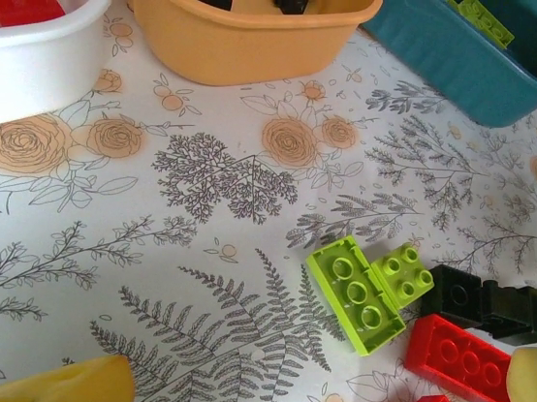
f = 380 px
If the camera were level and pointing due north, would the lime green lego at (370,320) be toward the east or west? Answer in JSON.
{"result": "east"}
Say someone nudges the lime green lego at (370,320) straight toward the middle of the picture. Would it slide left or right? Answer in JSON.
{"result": "left"}
